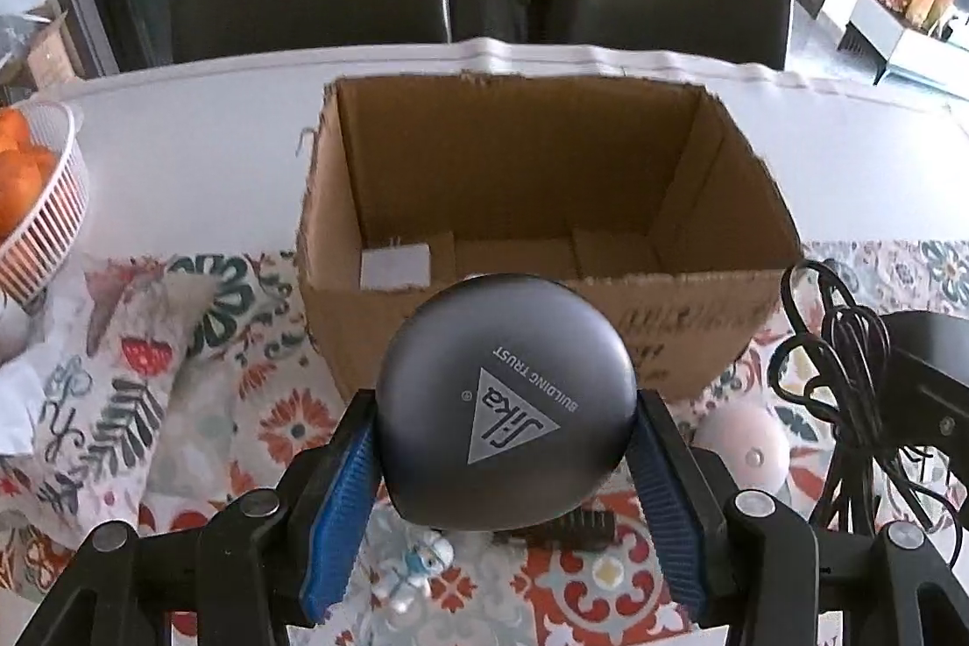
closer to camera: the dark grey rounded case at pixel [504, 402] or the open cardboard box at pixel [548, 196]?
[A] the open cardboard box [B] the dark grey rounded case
[B]
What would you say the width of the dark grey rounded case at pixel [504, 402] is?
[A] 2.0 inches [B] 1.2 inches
[A]
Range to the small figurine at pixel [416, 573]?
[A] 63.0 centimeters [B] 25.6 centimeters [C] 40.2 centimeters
[B]
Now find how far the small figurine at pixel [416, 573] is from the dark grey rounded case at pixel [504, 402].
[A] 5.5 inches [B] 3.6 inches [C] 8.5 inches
[C]
